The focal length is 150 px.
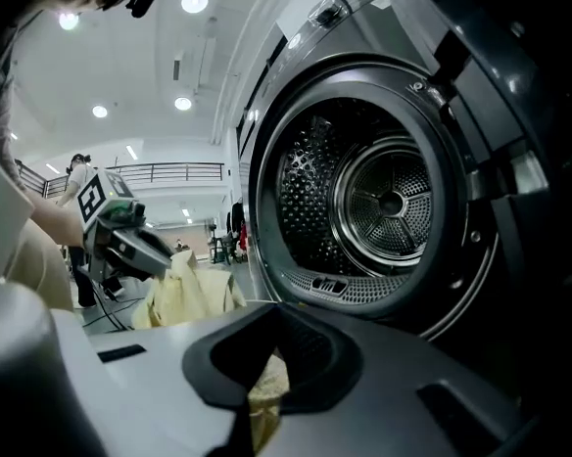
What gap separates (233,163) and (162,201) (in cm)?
287.7

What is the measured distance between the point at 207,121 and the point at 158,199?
3.319 meters

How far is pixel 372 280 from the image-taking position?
197 mm

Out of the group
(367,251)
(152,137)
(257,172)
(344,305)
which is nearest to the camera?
(344,305)

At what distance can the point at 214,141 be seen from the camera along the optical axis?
4.996 meters

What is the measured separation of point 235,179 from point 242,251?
2.431m

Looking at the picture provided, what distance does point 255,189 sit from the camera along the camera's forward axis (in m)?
0.414

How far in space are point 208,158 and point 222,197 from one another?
166.4 centimetres

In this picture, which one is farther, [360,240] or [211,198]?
[211,198]

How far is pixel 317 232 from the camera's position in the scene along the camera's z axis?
67.1cm

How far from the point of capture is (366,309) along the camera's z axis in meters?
0.167

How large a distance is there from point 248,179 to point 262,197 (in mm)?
71

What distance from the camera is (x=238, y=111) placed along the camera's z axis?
3735 millimetres

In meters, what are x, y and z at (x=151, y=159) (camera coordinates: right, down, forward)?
(-4.742, -2.482, 3.776)

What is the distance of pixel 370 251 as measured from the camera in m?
0.600

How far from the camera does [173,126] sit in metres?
3.921

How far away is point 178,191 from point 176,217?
5.985ft

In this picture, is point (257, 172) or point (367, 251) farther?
point (367, 251)

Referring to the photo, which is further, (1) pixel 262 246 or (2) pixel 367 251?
(2) pixel 367 251

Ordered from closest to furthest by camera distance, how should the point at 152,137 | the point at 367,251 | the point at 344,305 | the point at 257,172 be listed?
the point at 344,305
the point at 257,172
the point at 367,251
the point at 152,137

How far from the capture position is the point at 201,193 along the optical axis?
449.2 cm

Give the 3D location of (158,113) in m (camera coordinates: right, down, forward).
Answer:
(-4.279, -4.008, 3.196)

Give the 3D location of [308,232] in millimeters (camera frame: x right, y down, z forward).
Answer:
(95, 17, 634)
